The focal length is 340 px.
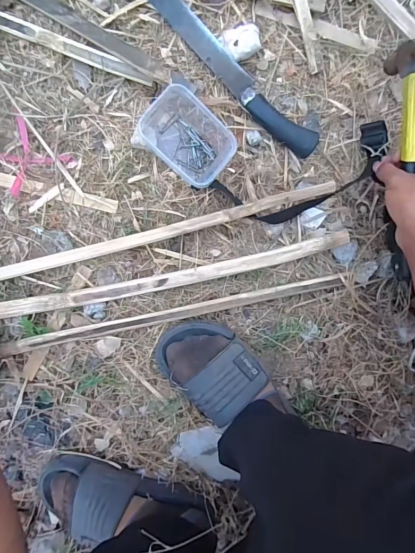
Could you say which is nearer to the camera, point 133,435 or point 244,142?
point 244,142

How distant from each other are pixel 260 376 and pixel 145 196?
0.281m

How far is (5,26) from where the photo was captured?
39.1cm

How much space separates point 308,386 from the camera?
0.511m

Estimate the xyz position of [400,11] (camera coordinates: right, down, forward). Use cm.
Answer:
(22.4, -30.7, 38.0)

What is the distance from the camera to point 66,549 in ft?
1.704

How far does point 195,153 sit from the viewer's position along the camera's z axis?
0.431 meters

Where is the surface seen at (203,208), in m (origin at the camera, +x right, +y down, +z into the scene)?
(-0.005, -0.090, 0.444)

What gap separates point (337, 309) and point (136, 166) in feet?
1.119

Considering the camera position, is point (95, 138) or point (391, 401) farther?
point (391, 401)

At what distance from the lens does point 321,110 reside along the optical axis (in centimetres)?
44.9

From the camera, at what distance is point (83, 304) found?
0.440m

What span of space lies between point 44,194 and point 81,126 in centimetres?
9.7

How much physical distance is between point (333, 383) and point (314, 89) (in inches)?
16.43

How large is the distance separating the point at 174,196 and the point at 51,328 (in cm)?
23.7

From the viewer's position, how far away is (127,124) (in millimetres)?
425

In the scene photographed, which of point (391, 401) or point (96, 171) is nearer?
point (96, 171)

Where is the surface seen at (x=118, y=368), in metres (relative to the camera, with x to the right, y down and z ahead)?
(-0.121, 0.124, 0.465)

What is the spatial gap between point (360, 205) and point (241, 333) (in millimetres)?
247

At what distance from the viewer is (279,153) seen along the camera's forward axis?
453 mm

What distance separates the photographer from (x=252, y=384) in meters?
0.444

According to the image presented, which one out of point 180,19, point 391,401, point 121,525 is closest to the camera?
point 180,19

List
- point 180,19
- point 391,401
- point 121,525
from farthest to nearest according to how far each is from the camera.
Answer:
1. point 391,401
2. point 121,525
3. point 180,19
